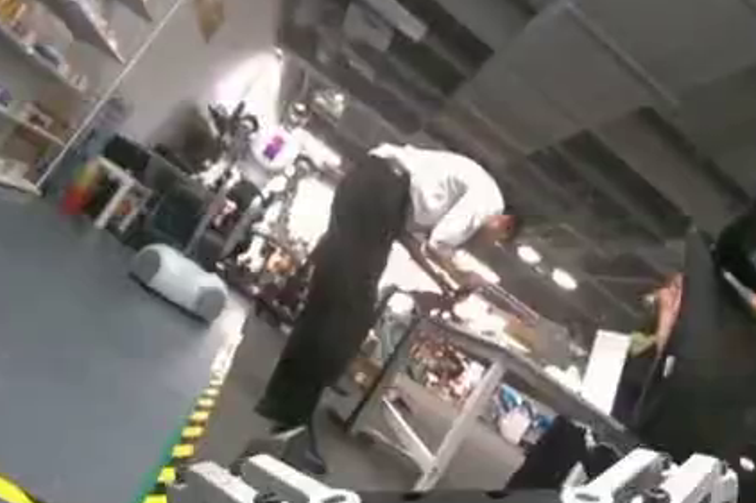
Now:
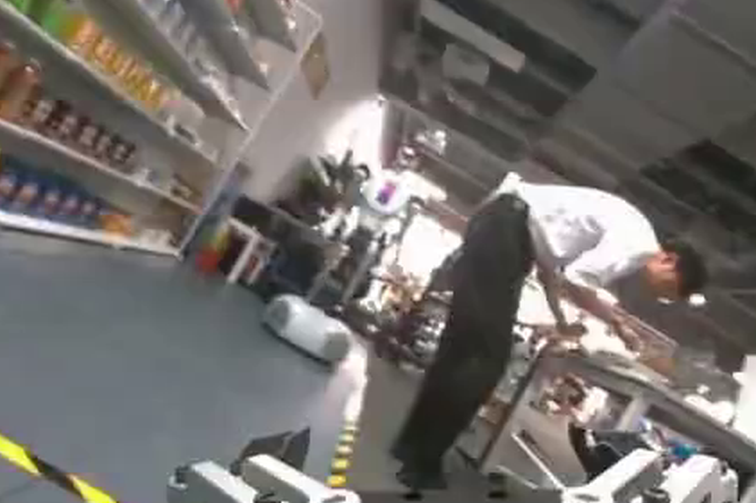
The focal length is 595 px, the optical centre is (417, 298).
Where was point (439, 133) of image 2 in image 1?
[338, 96]
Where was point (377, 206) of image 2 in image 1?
[262, 161]
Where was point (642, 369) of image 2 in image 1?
[504, 338]
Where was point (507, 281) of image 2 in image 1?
[379, 243]
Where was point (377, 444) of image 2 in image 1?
[247, 403]
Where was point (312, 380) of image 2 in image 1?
[182, 335]
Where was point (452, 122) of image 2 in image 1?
[351, 87]
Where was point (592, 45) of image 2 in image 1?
[491, 26]
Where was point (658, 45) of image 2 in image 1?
[551, 34]
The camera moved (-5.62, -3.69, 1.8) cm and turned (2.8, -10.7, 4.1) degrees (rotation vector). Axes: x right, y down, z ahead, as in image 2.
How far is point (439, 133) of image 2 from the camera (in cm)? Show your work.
Same point in image 1: (338, 96)
Lens distortion: small
Without the rotation = (338, 96) rotated by (-2.8, 10.7, -4.1) degrees = (437, 132)
Parallax in x = 437 - 439 = -2 px, too small to triangulate
Depth by eye: about 775.1 cm
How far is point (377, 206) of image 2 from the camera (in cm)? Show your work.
Same point in image 1: (262, 161)
Lens distortion: small
Without the rotation = (262, 161) rotated by (-2.8, 10.7, -4.1) degrees = (369, 202)
Parallax in x = 369 - 377 = -8 px, too small to triangulate
Depth by eye: about 371.1 cm
